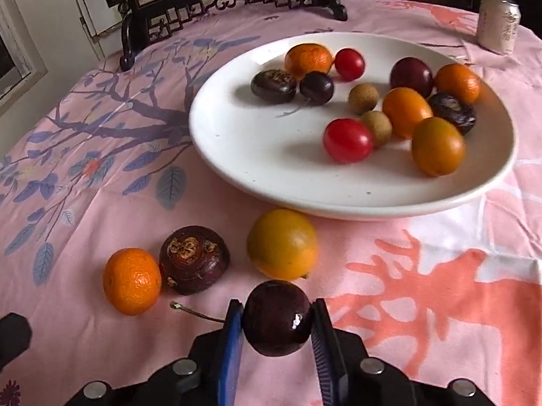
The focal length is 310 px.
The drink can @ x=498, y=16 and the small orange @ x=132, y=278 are 52.3 cm apart.
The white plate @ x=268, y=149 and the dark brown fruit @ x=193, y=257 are 10.3 cm apart.
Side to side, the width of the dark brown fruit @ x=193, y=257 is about 4.1 cm.
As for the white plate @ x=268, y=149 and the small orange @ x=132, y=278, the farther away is the white plate.
